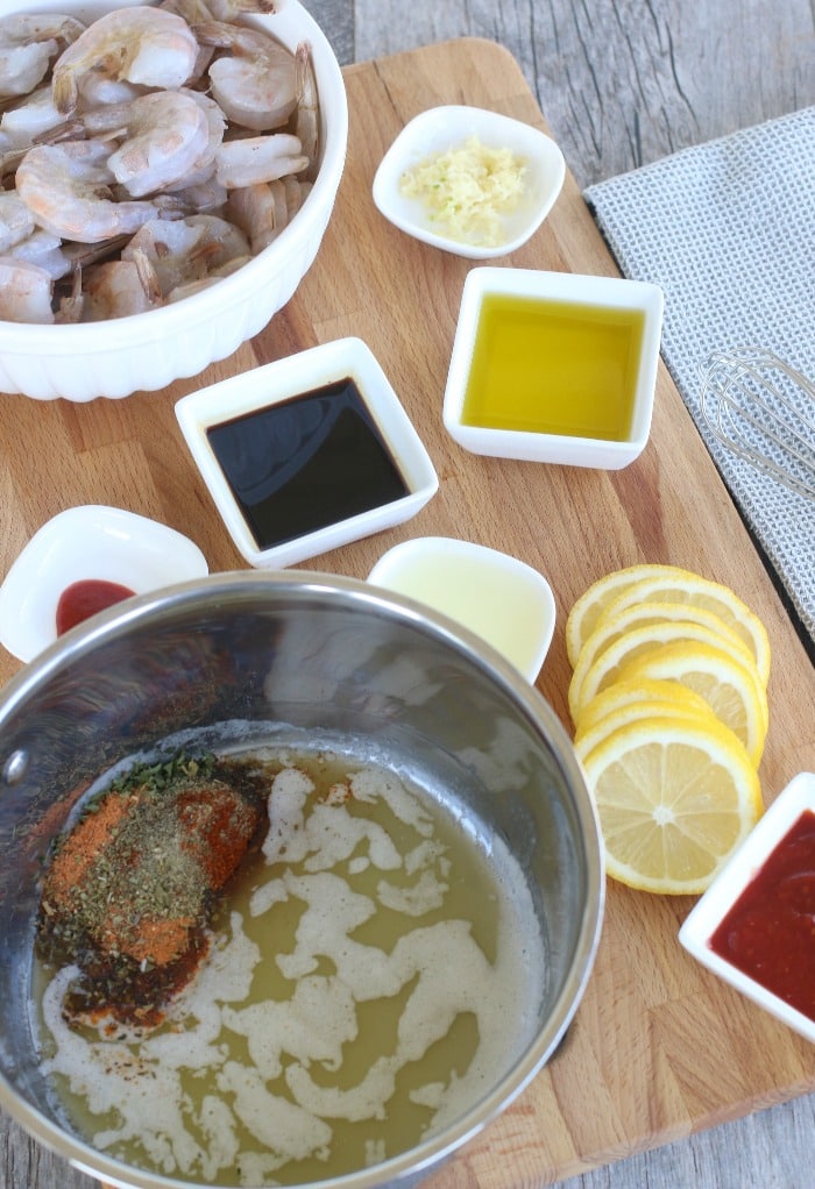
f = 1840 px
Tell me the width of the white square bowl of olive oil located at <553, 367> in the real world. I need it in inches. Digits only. 2.8
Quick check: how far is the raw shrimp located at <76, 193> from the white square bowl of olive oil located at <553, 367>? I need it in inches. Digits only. 7.4
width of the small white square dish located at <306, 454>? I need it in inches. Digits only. 3.0
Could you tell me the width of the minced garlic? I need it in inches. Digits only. 1.9
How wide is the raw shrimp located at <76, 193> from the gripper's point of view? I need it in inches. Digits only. 1.8
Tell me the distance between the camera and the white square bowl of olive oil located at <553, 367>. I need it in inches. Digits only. 27.3
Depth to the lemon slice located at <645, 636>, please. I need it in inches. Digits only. 24.8
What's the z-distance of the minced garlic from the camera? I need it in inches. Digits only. 28.1
